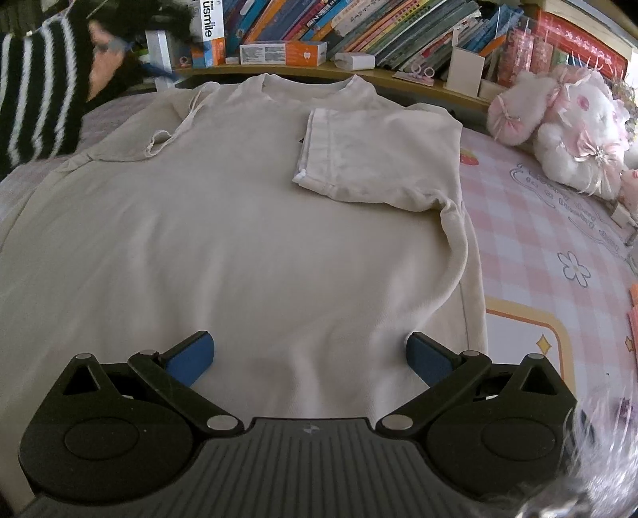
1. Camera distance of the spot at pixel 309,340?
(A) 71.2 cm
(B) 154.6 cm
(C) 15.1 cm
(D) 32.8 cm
(C) 15.1 cm
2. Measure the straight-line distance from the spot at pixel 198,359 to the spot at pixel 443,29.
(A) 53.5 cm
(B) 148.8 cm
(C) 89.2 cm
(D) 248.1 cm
(A) 53.5 cm
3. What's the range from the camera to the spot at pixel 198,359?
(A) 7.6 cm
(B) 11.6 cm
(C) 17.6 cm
(B) 11.6 cm
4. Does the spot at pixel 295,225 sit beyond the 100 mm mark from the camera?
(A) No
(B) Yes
(B) Yes
